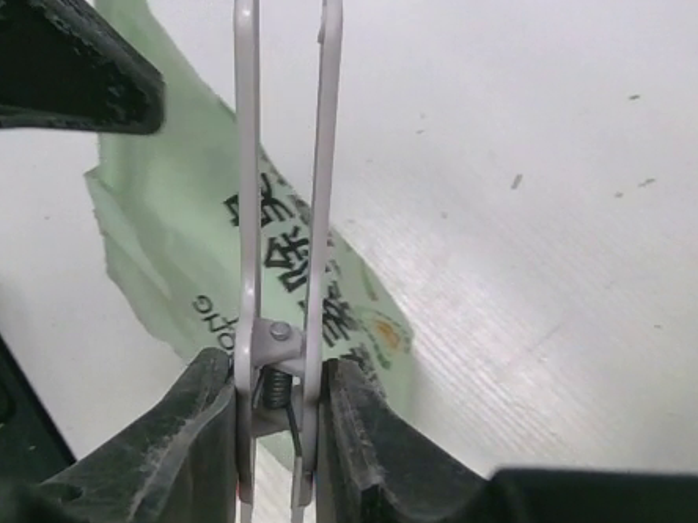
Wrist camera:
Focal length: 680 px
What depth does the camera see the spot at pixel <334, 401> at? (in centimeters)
About 11.1 cm from the camera.
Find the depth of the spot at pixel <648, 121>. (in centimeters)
45.1 cm from the camera.
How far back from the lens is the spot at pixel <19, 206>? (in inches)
The spot at pixel <19, 206> sits about 20.6 in away.
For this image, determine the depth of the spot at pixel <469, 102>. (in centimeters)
That's 47.9 cm.
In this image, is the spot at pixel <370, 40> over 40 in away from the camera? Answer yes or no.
No.
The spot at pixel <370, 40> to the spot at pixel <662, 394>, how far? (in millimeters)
I get 310 mm.
